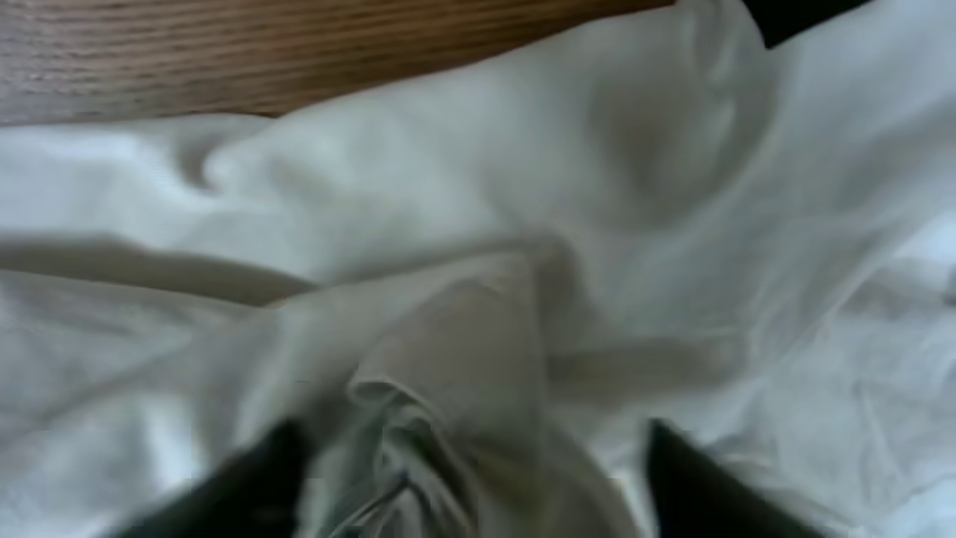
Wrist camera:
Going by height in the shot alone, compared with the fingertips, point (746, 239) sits higher.
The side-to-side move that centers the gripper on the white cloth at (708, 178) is 2.7 in right.
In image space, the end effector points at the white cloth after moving up.
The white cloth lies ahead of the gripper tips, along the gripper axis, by 2.8 in.
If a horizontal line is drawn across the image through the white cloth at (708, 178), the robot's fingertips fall below it.
